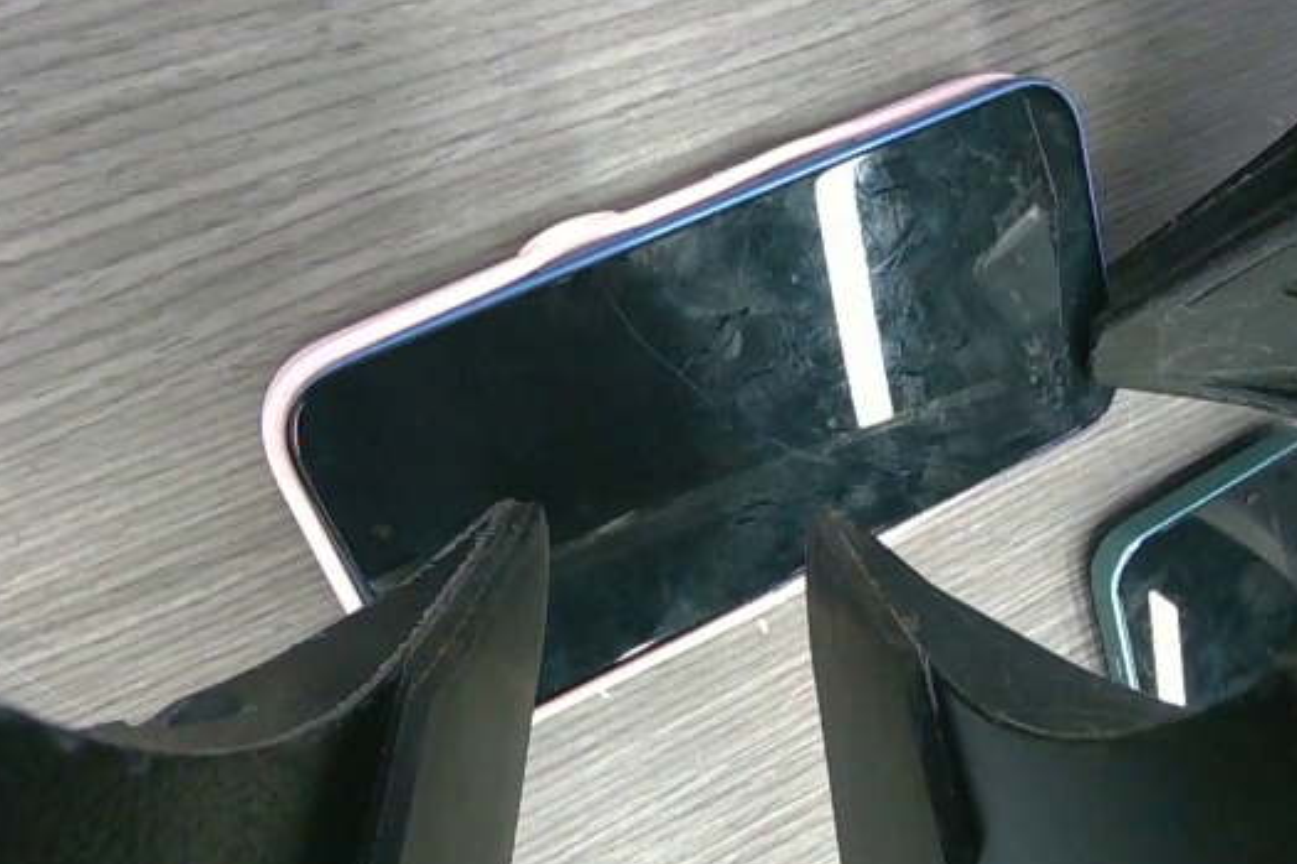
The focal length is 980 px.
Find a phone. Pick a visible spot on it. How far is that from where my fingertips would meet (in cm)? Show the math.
Where the fingertips would meet: at (673, 530), depth ≈ 14.9 cm
Phone: at (837, 325), depth ≈ 17.3 cm
Ahead = object depth − fingertip depth = 17.3 − 14.9 = 2.4 cm
Right of the fingertips ≈ 2.9 cm
Down from the fingertips ≈ -3.3 cm
Distance = √(ahead² + right² + down²) = √(2.4² + 2.9² + (-3.3)²) = 5.0 cm
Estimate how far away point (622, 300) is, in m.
0.158
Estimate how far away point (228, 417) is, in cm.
15.2
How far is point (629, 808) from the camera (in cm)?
19.5
